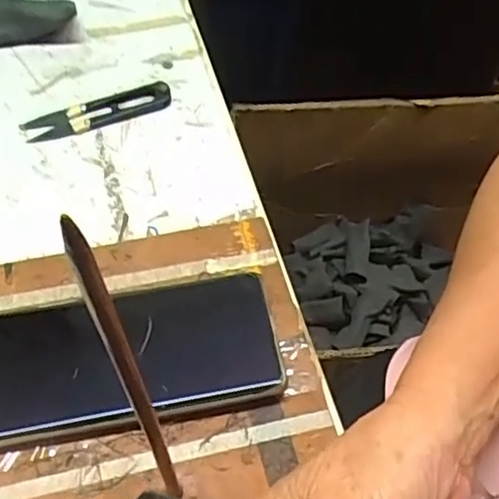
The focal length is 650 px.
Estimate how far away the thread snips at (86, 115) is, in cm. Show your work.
Opposite edges: (21, 130), (169, 86)
True span ≈ 10.5 cm
Span in the image = √((169 − 21)² + (130 − 86)²) = 154 px
Depth = focal length × true span ÷ span in the image = 650 × 10.5 ÷ 154 = 44.3 cm
